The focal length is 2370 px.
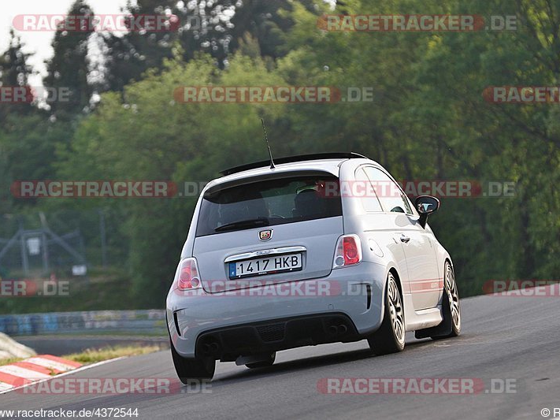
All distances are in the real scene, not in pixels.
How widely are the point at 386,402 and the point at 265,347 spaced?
4.69m

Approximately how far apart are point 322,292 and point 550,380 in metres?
4.19

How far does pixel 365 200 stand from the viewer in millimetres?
20861

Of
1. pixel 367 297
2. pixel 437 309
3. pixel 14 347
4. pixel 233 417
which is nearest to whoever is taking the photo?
pixel 233 417

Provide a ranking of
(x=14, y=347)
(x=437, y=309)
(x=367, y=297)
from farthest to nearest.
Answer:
(x=14, y=347)
(x=437, y=309)
(x=367, y=297)

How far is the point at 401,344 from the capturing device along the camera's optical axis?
69.0ft

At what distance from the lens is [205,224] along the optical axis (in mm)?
20764

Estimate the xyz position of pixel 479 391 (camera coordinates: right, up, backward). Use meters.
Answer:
(1.27, -1.15, -15.14)

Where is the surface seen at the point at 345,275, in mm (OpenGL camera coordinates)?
(537, -537, -19501)

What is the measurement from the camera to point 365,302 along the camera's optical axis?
19.5 m

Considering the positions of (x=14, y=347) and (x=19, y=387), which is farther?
(x=14, y=347)

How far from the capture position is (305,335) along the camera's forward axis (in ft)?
64.5

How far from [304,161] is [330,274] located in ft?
8.49

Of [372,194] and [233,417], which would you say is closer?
[233,417]

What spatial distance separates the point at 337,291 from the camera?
19501 millimetres

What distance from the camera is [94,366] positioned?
35025mm

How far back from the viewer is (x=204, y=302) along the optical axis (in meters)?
20.0

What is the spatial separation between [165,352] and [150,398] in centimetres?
1908

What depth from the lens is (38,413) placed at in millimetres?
19386

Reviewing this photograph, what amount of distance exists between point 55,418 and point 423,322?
493 centimetres

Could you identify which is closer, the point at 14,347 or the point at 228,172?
the point at 228,172

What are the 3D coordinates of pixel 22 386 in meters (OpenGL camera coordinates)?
(-2.97, -2.03, -27.35)

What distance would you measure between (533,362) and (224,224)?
3945 millimetres
